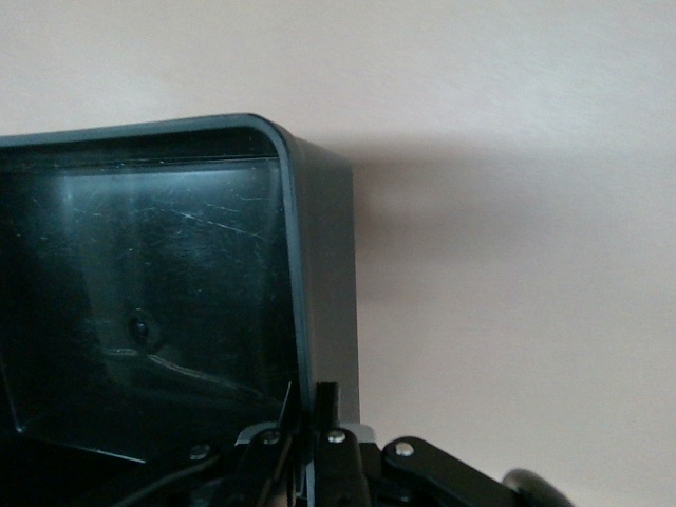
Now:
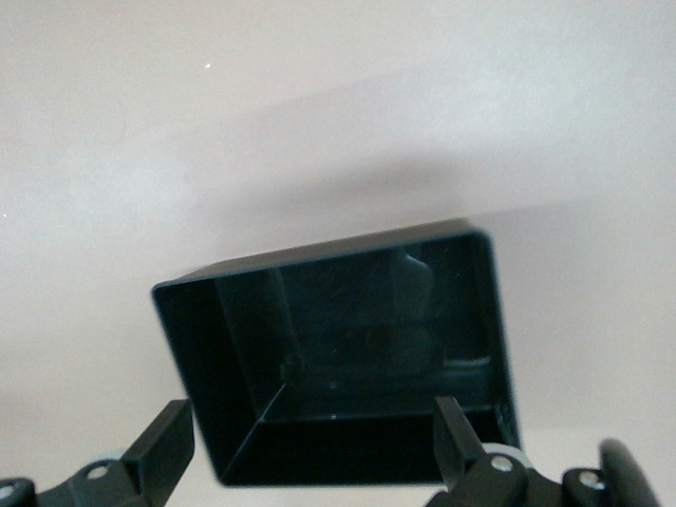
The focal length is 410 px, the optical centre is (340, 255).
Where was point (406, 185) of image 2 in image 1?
[483, 162]
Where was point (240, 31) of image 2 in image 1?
out of view
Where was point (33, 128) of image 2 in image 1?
out of view
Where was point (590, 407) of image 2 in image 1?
out of view
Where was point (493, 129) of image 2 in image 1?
[643, 106]
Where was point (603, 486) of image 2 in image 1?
on the gripper
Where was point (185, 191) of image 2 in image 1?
[162, 100]
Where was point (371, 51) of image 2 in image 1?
out of view
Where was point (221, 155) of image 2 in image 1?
[223, 58]
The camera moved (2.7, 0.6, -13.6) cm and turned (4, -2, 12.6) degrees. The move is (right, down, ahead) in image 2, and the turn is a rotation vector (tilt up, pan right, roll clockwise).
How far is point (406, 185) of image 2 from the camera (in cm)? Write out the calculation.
Same point in image 1: (483, 162)
Lens distortion: small
Without the rotation = (483, 162) rotated by (-4, 2, -12.6) degrees = (476, 160)
Disparity in x = 476 - 406 = 70 px
Pixels from centre = 476 - 340 = 136 px
Depth = (focal length × move right - pixels from centre × move ahead) / disparity = (410 × 2.7 - 136 × (-13.6)) / 70 = (1107 - (-1849.6)) / 70 = 2956.6 / 70 = 42.2 cm
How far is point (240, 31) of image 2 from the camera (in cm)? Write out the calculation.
Same point in image 1: out of view, so can't triangulate
Depth by eye ≈ 41.5 cm
